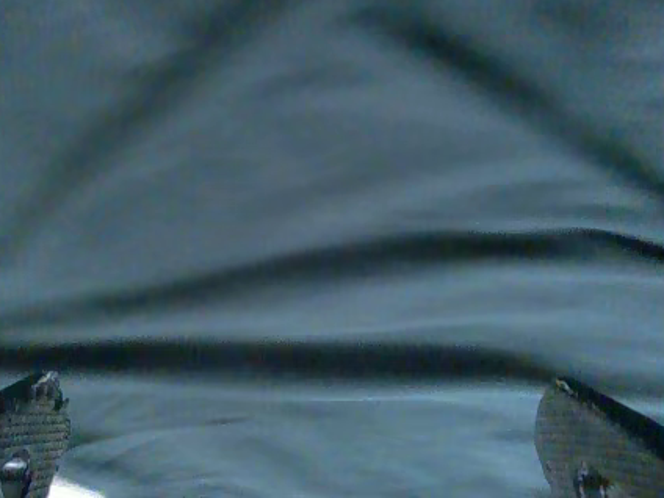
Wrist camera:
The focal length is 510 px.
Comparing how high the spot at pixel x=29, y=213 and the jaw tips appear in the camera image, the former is higher.
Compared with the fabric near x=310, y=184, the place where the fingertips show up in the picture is lower.
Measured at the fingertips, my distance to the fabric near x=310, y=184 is 124 mm.
